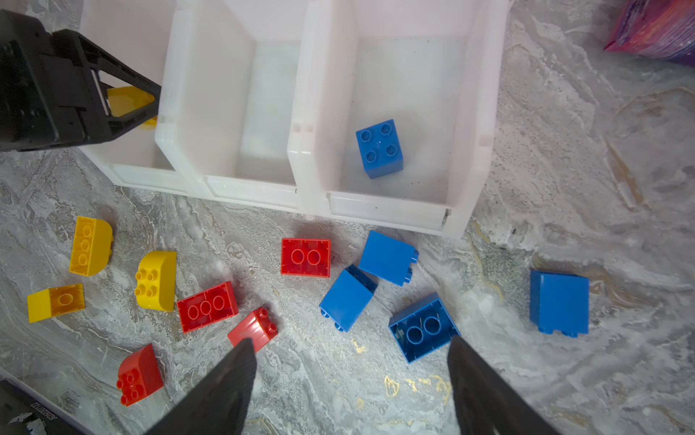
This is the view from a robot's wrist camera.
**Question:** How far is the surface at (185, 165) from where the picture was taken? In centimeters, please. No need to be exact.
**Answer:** Its depth is about 21 centimeters.

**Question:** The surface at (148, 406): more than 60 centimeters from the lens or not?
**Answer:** no

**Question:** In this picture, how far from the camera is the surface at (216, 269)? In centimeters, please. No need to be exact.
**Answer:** It's about 27 centimeters away.

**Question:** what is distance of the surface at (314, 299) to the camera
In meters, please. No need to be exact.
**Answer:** Depth: 0.24 meters.

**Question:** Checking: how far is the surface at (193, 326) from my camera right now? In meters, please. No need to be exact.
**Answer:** 0.25 meters or so.

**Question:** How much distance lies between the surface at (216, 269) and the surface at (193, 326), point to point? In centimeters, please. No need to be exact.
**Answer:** Roughly 6 centimeters.

